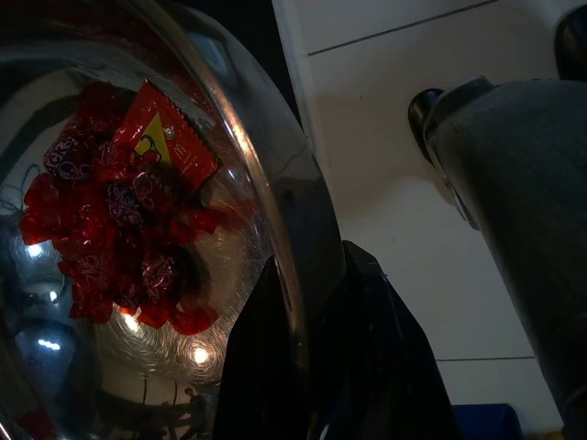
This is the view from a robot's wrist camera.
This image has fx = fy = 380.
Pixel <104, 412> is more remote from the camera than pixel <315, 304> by 10.1 centimetres.
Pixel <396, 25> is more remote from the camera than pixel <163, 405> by 39.3 centimetres.
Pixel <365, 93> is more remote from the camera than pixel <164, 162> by 46.2 centimetres.
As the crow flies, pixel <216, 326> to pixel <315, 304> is 9.9 centimetres.
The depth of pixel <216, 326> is 15.6 centimetres.
